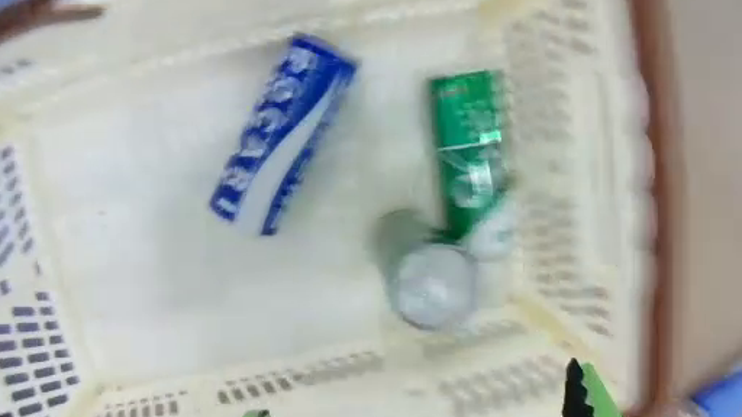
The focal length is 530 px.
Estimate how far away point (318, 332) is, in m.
0.408
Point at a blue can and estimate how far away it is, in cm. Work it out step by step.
Location: (281, 135)
Edge pixels: (236, 225), (328, 46)
Size in pixels = sqrt((328 - 236)^2 + (225 - 46)^2) = 201 px
True size ≈ 13.0 cm
Distance = focal length * true size / size in pixels = 530 * 13.0 / 201 = 34.3 cm
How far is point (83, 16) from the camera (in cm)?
16.9
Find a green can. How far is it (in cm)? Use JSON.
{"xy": [463, 142], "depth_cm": 34.1}
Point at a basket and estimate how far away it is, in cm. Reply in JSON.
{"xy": [574, 83], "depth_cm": 25.3}
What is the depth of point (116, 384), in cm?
39.4
